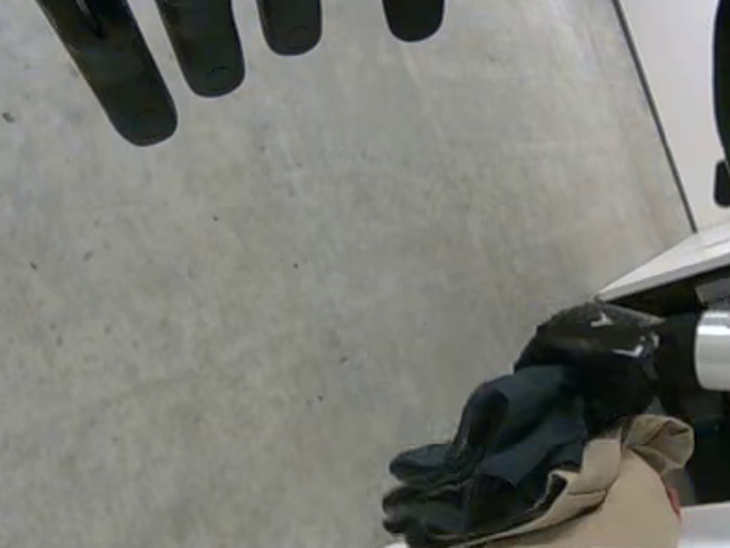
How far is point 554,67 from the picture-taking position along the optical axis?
1956mm

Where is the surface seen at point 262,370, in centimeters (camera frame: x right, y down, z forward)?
(-12.2, 11.8, 89.5)

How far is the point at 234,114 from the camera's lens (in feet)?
3.253

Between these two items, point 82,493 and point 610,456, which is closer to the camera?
point 610,456

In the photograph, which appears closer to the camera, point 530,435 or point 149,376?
point 530,435

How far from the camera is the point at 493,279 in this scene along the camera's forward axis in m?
1.380

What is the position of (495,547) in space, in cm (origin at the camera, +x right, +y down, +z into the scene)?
(10.5, 22.1, 57.3)

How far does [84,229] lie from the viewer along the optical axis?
0.775 metres

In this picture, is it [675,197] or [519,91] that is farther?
[675,197]

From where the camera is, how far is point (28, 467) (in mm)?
664

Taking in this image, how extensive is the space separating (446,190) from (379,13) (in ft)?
1.121

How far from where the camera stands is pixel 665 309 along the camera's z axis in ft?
5.735

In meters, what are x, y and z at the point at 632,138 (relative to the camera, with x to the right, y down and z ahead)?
(0.874, -0.443, 2.329)

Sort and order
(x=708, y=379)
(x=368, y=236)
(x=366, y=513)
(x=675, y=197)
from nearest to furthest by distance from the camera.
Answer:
(x=708, y=379), (x=366, y=513), (x=368, y=236), (x=675, y=197)

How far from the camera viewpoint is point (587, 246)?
1784 mm

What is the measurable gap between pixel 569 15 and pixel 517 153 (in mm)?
791

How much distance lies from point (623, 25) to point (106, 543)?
7.985 feet

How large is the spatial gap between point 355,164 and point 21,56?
506 mm

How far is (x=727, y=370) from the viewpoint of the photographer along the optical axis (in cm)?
54.4

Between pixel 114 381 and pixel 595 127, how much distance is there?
170.3cm

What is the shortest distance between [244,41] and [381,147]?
289mm

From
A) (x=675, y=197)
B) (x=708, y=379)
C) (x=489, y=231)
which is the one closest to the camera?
(x=708, y=379)

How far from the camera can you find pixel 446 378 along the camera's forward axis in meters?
1.178
